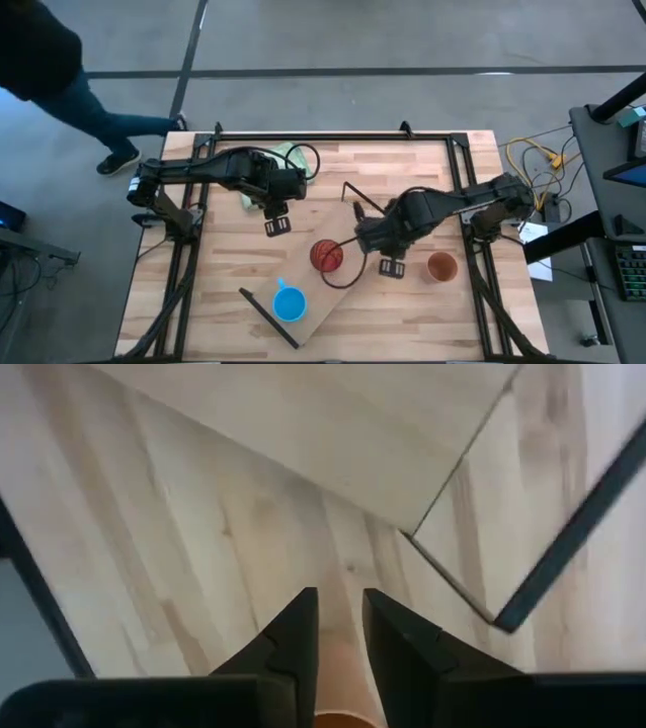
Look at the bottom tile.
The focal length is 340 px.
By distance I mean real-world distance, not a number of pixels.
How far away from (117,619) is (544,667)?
0.44 m

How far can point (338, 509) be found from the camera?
12.04 inches

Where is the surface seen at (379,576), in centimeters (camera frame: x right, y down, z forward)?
(5.4, 2.9, 32.7)

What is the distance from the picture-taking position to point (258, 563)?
317 mm

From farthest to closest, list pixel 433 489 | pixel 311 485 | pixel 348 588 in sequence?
1. pixel 348 588
2. pixel 311 485
3. pixel 433 489

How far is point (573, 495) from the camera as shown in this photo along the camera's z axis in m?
0.31

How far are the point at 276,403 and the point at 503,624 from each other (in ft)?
0.65

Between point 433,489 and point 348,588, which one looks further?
point 348,588

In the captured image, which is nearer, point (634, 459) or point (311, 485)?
point (634, 459)

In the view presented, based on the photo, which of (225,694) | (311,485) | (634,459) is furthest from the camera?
(311,485)

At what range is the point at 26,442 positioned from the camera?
0.906 ft

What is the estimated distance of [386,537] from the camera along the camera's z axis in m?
0.32

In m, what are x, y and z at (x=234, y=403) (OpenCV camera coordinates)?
(-0.062, -0.101, 0.239)

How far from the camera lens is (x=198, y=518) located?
30.2 cm

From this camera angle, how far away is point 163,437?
11.03 inches

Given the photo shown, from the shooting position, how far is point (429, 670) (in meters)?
0.06

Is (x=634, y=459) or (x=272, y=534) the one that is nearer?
(x=634, y=459)

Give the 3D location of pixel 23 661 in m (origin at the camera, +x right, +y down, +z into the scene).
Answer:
(-0.305, 0.118, 0.340)

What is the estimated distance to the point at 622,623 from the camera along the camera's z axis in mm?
354

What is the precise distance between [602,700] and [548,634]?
0.38 metres

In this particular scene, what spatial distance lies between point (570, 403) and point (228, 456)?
0.957 ft

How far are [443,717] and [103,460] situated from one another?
1.055ft

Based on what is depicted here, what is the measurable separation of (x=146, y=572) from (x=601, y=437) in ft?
1.39
